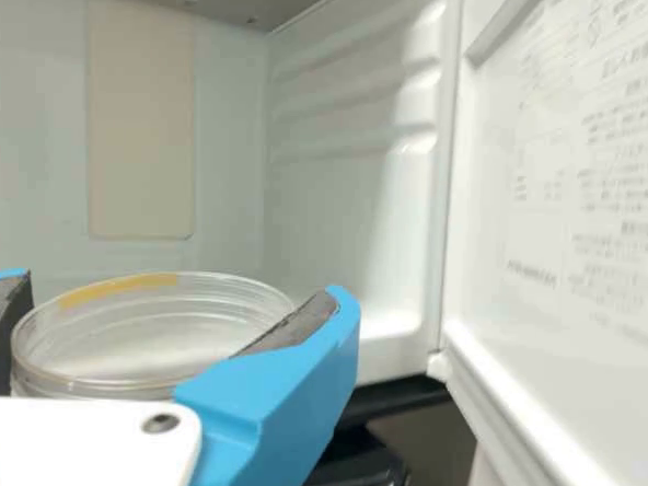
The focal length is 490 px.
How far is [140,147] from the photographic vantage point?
488mm

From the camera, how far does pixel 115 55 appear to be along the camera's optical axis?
1.521ft

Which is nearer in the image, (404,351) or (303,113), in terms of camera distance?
(404,351)

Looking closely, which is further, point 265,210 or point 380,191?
point 265,210

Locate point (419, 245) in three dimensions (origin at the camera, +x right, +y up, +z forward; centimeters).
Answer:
(6.7, -0.2, 34.8)

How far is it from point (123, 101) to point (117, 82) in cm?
1.7

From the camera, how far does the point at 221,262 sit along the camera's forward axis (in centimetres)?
55.6

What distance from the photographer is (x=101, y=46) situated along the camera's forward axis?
458 mm

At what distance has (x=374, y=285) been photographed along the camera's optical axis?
15.51 inches

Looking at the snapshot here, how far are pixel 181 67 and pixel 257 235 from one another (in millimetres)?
194

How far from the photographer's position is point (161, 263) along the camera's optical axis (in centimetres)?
51.5

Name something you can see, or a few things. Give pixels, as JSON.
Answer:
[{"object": "petri dish", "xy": [130, 360]}]

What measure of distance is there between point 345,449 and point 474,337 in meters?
0.114

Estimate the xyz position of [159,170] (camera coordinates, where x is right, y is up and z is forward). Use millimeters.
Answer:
(-167, 74, 501)

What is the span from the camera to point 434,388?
0.349m

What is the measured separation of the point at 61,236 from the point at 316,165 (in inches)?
9.55

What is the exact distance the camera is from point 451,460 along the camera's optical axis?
1.160 feet
